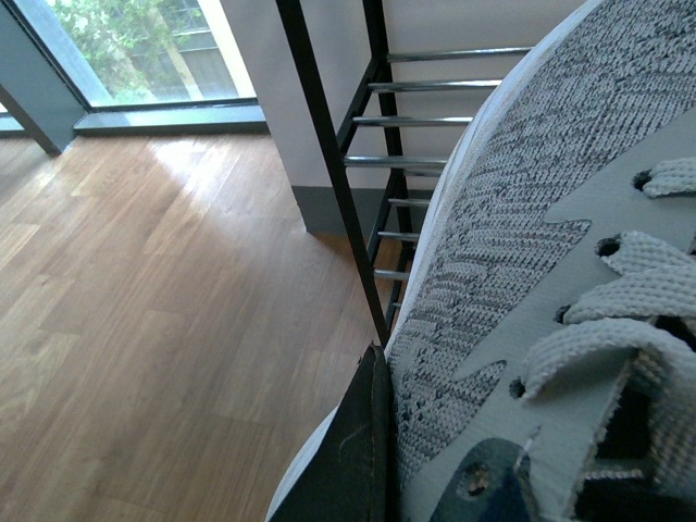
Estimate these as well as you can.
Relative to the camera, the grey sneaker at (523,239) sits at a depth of 0.079 metres.
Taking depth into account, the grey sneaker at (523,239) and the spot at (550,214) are 0.007 metres apart.
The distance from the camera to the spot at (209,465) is 0.600 metres.
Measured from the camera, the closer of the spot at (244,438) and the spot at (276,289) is the spot at (244,438).
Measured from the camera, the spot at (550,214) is 0.079 metres away.
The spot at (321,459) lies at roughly 0.065 metres from the camera.
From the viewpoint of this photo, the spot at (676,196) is 0.065 metres away.
